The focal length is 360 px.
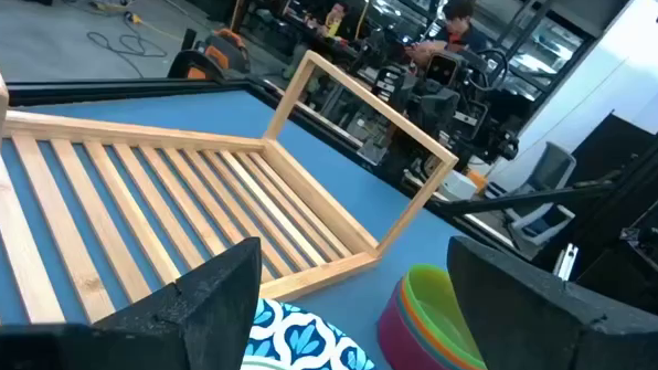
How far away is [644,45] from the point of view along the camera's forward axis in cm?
277.8

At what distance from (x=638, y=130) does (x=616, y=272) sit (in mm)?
2435

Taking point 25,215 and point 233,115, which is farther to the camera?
point 233,115

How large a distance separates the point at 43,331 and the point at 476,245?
0.306 ft

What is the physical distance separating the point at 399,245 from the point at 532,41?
3255 mm

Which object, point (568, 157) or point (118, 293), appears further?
point (568, 157)

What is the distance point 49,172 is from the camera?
0.30 meters

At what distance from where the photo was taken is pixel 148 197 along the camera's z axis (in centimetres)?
34.2

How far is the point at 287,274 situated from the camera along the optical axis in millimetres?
354

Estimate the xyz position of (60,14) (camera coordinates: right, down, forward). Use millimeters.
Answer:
(-1962, -1240, 2564)

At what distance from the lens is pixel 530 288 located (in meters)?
0.07

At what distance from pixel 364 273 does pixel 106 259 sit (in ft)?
0.91

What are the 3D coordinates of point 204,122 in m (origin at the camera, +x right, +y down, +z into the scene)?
(-0.194, -0.098, 0.554)

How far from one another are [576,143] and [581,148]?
89 mm

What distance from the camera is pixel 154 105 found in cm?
51.2

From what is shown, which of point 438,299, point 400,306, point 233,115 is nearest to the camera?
point 400,306

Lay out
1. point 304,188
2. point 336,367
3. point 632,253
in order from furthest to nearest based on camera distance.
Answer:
point 632,253
point 304,188
point 336,367

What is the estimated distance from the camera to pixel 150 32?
3.27 m

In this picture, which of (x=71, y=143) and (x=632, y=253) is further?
(x=632, y=253)

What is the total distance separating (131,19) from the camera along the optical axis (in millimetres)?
3225

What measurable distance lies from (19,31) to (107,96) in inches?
92.07

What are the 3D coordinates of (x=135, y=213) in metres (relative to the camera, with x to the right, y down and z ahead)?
(-0.174, 0.026, 0.315)

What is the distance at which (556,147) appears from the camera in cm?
281.7
